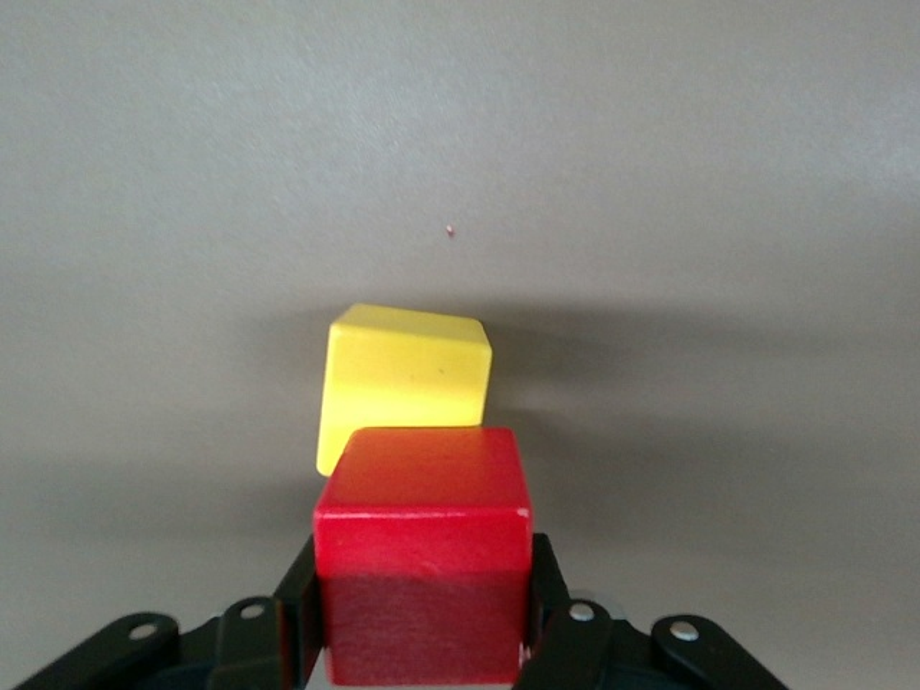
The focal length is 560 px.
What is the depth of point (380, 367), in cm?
16.9
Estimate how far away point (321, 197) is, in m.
0.197
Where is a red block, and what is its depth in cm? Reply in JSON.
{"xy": [420, 503], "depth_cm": 13.0}
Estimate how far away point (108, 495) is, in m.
0.220
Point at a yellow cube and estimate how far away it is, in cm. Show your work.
Position in the image: (404, 380)
Edges: (324, 388), (485, 404)
Size in pixels = √((485 - 324)² + (404 - 388)²) = 162 px
Real size ≈ 5.0 cm
Depth = focal length × real size / size in pixels = 560 × 5.0 / 162 = 17.3 cm
